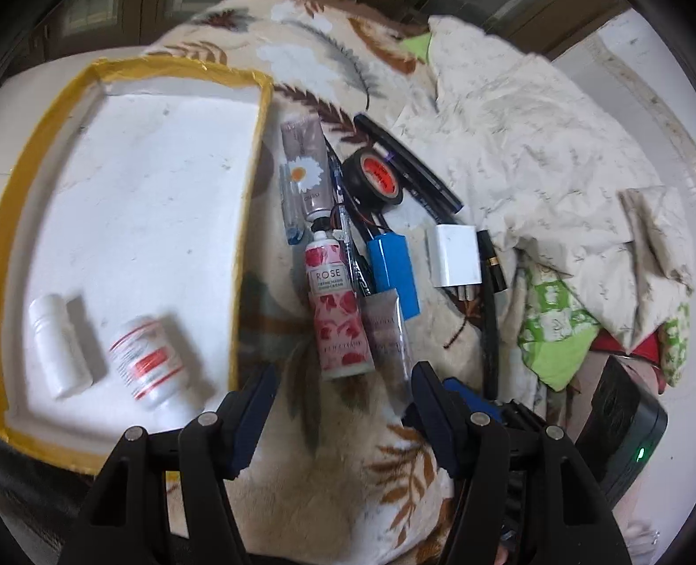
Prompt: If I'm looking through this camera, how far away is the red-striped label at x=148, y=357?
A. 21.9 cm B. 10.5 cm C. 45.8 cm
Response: B. 10.5 cm

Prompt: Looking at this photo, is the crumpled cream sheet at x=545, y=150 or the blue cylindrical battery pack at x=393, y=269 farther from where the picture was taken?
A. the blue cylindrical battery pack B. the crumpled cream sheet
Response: B. the crumpled cream sheet

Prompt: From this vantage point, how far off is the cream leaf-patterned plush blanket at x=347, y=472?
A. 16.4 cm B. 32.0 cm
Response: A. 16.4 cm

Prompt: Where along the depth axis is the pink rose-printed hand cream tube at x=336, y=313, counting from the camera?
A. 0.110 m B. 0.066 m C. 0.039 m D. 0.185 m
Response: D. 0.185 m

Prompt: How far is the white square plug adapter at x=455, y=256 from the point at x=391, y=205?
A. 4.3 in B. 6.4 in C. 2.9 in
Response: C. 2.9 in

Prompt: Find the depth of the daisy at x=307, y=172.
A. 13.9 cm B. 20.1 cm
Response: B. 20.1 cm

